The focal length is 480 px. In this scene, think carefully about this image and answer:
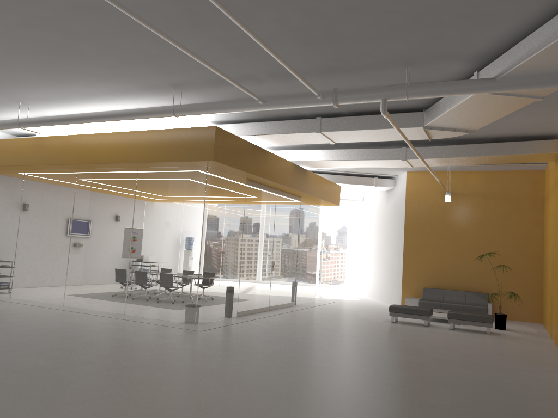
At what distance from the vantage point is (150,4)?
5.88 meters

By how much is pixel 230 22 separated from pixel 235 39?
497mm

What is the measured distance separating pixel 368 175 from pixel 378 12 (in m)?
11.8

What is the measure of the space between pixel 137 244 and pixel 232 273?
224 centimetres

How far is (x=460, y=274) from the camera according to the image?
15.0 meters

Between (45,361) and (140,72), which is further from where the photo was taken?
(140,72)

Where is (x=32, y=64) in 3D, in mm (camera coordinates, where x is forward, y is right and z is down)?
(8203, -4186, -2456)

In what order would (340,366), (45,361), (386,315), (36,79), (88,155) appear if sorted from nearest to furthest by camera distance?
(45,361) < (340,366) < (36,79) < (88,155) < (386,315)

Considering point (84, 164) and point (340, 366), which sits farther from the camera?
point (84, 164)

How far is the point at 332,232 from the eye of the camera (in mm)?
23856

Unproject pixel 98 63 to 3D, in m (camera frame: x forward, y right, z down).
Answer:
(7.95, -2.96, -2.40)

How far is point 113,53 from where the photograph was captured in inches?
295

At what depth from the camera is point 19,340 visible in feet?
24.3

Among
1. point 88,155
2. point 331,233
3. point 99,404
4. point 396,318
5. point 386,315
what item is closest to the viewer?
point 99,404

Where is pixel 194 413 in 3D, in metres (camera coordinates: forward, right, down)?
(4.68, -0.81, 1.98)

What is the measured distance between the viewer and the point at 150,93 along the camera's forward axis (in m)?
9.41

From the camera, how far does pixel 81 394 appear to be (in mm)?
5033

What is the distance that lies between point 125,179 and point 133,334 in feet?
13.2

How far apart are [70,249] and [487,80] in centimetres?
965

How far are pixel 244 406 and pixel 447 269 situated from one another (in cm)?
1168

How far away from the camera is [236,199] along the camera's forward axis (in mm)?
11260

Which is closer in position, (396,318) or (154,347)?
(154,347)

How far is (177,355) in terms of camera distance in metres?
7.09
